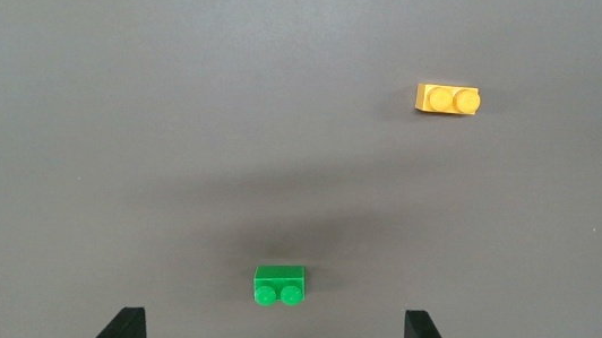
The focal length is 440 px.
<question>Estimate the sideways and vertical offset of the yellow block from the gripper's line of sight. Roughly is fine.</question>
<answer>16cm to the right / 10cm up</answer>
